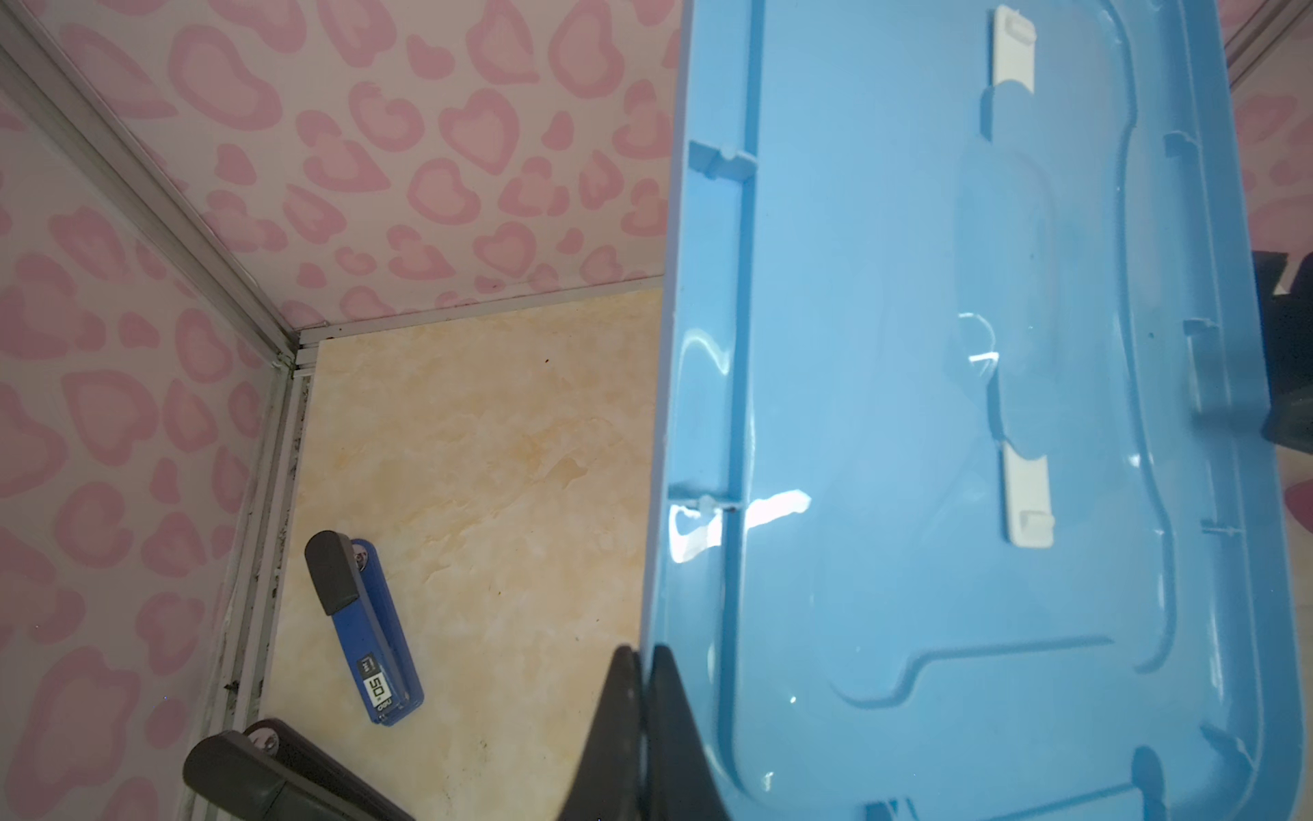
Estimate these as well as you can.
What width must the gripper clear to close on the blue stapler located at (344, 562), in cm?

I'd put it at 4.9 cm.

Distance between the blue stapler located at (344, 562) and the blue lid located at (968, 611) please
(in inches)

Straight line: 16.4 in.

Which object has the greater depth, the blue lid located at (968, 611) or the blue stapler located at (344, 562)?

The blue stapler is the farther one.

